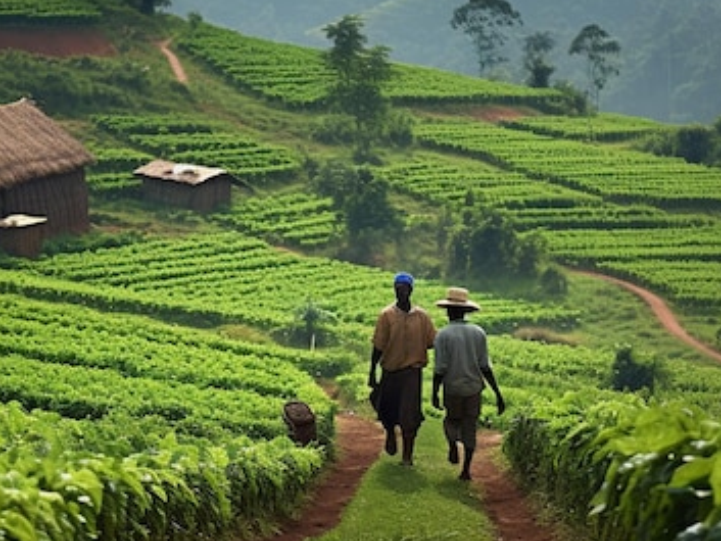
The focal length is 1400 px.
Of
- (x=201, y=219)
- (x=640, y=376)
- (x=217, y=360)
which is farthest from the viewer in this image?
(x=201, y=219)

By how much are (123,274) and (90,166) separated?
14.6 m

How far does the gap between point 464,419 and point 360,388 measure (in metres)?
18.6

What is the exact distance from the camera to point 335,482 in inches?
833

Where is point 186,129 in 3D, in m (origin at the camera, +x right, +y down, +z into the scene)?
(-9.82, -7.97, 78.99)

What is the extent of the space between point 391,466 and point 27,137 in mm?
44975

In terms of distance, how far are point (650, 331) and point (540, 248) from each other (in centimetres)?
877

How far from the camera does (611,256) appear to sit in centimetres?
6512

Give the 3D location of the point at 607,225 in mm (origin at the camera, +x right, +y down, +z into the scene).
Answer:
(12371, -2259, 71072)

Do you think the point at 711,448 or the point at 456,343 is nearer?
the point at 711,448

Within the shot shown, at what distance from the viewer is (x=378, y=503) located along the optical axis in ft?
55.7

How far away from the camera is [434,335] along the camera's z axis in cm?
1890

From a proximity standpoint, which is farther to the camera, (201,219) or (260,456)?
(201,219)

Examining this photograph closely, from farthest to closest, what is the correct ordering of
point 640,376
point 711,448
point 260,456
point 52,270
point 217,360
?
point 52,270 > point 640,376 > point 217,360 > point 260,456 > point 711,448

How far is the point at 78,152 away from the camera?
63281mm

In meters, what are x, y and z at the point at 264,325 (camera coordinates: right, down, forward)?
(-3.34, 1.92, 48.75)

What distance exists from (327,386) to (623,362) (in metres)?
10.8

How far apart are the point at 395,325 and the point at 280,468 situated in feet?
8.59

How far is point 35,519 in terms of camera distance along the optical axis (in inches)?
376

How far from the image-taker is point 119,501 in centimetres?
1128

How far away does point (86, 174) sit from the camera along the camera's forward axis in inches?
2713

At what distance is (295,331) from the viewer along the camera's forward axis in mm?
47496

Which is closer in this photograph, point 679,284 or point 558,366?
point 558,366
